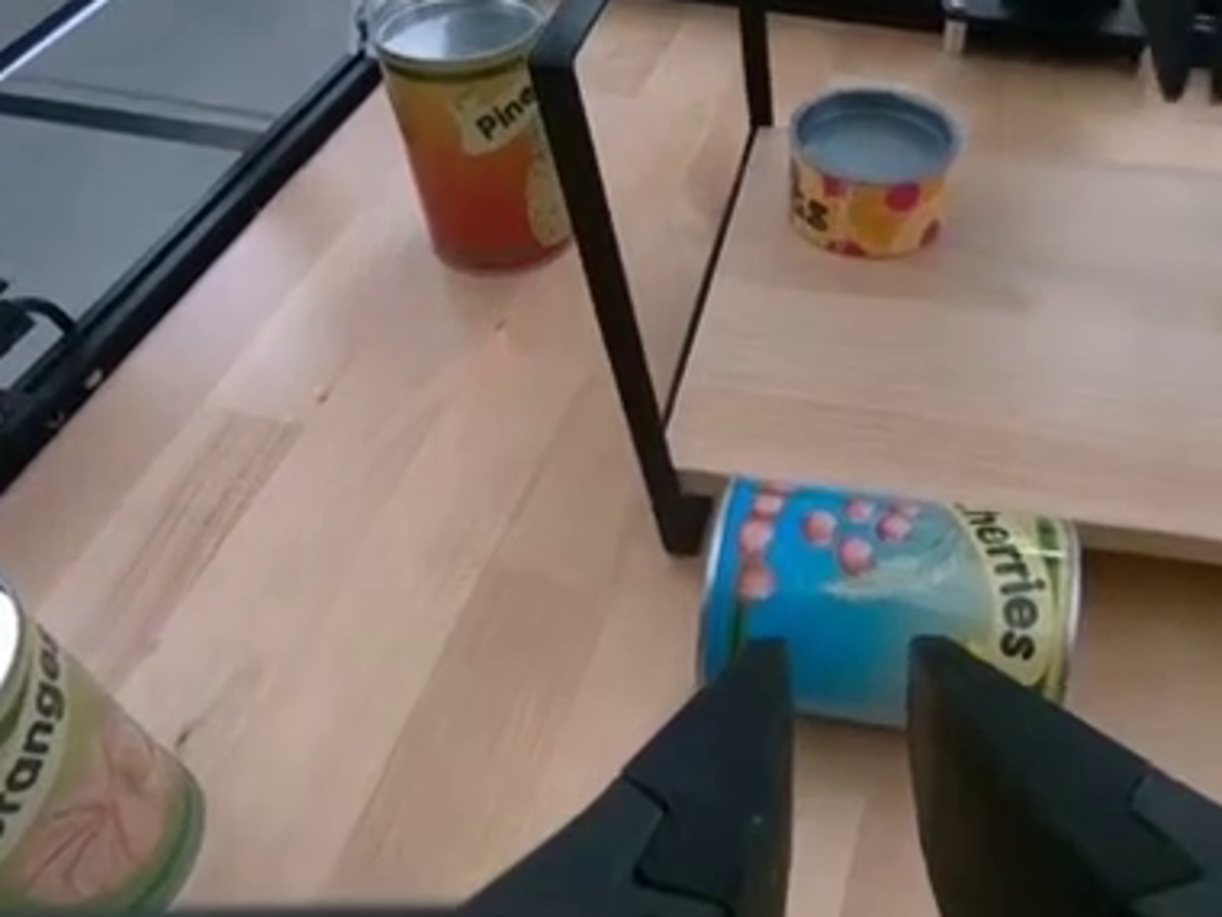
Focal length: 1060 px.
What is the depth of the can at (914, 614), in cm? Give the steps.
Actual span ≈ 9.7 cm
Edges: (704, 587), (1071, 635)
Span in the image = √((1071 - 704)² + (635 - 587)²) = 370 px
Depth = focal length × actual span / span in the image = 1060 × 9.7 / 370 = 27.8 cm
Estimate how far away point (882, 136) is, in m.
0.393
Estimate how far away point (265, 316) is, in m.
0.439
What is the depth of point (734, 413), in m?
0.344
